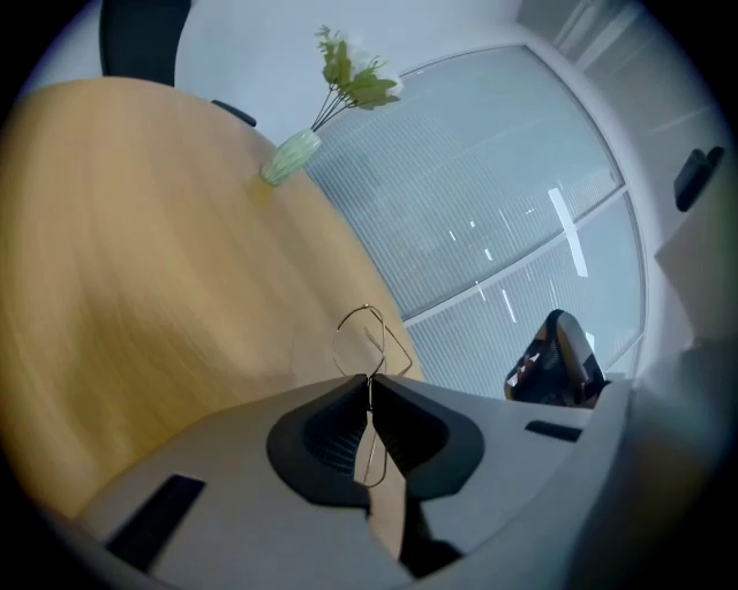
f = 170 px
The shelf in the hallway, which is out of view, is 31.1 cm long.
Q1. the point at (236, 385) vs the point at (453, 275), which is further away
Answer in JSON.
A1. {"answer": "point at (453, 275)"}

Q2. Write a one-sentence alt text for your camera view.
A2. A fisheye view of a gripper with a bent wire object at its fingertips beside a wooden table with a vase of flowers, near a window with blinds.

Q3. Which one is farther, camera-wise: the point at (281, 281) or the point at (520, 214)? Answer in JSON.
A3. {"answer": "point at (520, 214)"}

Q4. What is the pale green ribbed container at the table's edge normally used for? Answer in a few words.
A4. Holding flowers

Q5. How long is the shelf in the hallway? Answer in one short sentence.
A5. The hallway shelf is 31.1 cm long.

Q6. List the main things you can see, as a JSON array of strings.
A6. ["wooden table", "vase", "white flowers with green leaves", "bent wire object", "black gripper fingers", "window with blinds"]

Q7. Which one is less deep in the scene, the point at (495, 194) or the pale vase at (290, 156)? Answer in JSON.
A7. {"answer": "pale vase at (290, 156)"}

